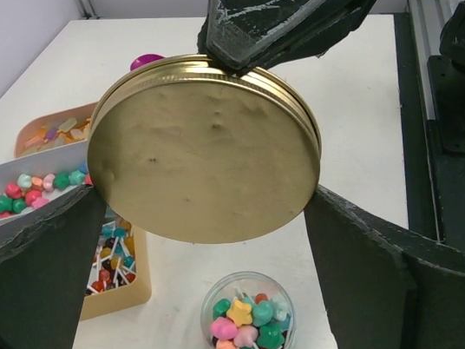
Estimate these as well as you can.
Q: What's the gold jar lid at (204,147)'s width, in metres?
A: roughly 0.076 metres
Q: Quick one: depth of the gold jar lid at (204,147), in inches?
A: roughly 4.8 inches
